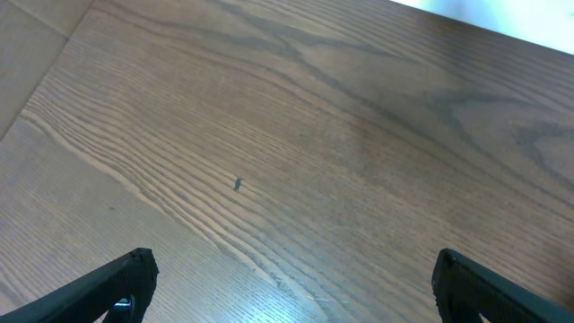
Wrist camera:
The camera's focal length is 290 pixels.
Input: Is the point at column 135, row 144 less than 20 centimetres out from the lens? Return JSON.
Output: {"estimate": false}
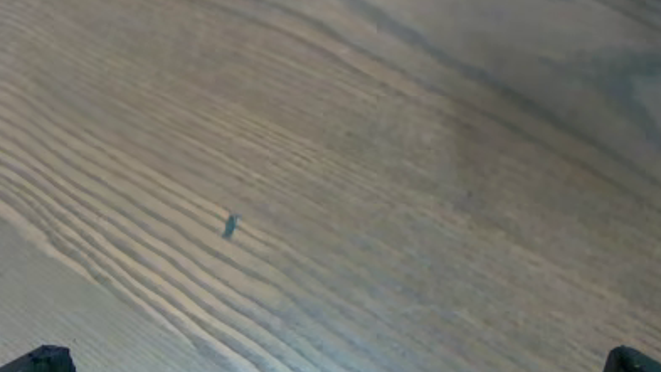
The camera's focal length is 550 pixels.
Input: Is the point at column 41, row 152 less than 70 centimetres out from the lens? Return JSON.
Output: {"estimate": true}
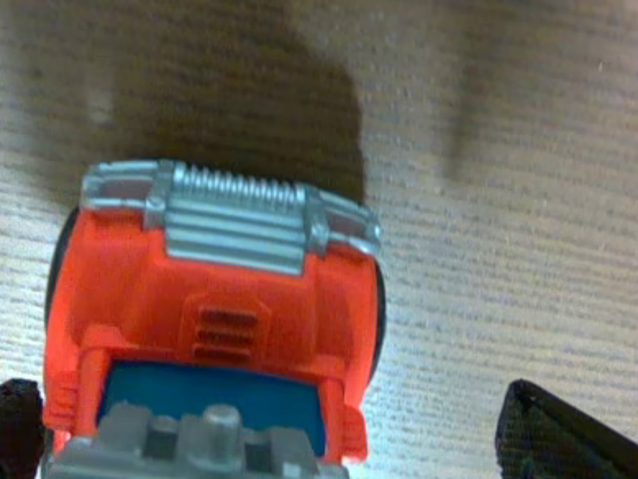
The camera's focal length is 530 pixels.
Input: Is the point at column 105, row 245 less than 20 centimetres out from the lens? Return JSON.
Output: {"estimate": true}
